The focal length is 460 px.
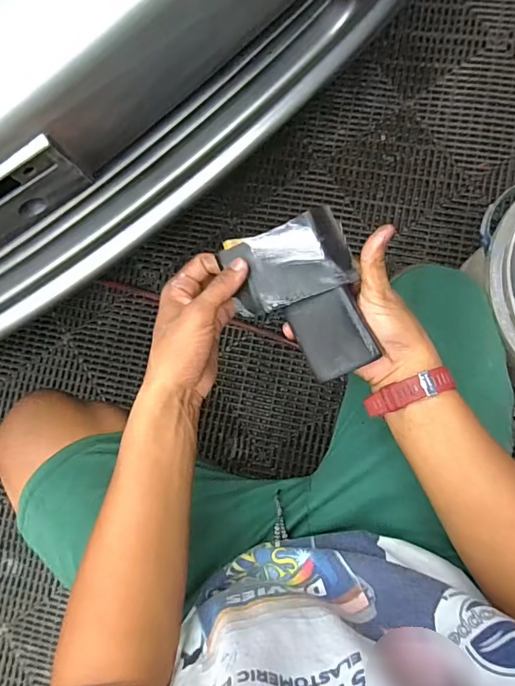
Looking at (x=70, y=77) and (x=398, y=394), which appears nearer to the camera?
(x=70, y=77)

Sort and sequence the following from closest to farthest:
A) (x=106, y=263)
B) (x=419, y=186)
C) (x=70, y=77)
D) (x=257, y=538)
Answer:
(x=70, y=77), (x=257, y=538), (x=106, y=263), (x=419, y=186)

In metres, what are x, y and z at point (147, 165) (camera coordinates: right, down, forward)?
(-0.124, -0.201, 0.524)

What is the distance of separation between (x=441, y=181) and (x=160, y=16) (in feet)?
2.319

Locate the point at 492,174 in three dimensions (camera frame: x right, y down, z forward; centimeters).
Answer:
(43.5, -31.2, 85.8)

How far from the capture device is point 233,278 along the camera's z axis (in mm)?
404

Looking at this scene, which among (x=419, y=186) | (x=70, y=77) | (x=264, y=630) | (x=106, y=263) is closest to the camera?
(x=70, y=77)

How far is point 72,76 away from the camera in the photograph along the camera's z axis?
0.984ft

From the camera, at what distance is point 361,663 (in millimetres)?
301

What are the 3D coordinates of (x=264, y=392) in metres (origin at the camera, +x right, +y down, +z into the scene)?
(0.013, 0.094, 0.874)

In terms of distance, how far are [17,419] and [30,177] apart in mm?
311

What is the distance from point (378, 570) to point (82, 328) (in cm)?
73.6

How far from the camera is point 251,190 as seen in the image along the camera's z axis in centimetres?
90.1

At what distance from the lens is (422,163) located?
34.67 inches

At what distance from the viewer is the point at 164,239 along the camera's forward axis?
0.898 m

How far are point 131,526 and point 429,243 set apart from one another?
0.731 m

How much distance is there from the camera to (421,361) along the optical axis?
0.401m

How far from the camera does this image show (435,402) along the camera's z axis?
1.283ft

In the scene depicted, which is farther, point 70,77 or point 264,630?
point 264,630

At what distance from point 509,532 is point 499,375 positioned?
0.204 meters

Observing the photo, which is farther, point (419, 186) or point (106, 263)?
point (419, 186)

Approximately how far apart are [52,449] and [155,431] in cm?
21.5

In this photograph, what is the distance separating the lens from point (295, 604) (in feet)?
1.230
